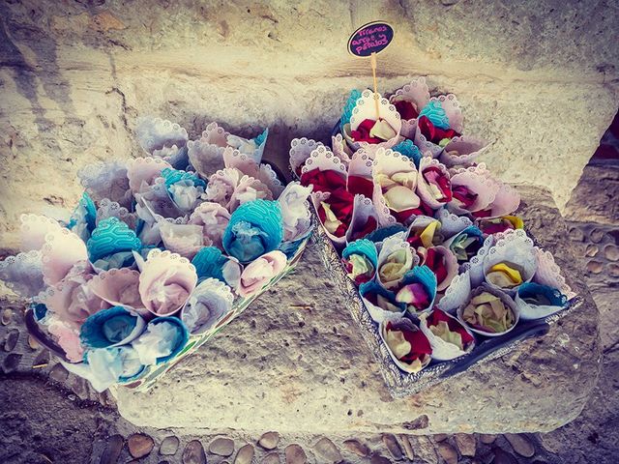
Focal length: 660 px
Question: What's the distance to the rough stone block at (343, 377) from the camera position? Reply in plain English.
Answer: 1011 mm from the camera.

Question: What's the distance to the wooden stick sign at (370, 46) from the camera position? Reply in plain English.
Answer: 944 mm from the camera.

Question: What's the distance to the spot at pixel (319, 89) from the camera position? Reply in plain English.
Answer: 1074 mm from the camera.

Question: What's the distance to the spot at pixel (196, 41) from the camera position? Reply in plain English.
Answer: 995 mm from the camera.

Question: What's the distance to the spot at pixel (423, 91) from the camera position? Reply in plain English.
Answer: 1049 mm from the camera.

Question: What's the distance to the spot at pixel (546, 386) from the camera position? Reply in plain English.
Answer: 1016 mm from the camera.

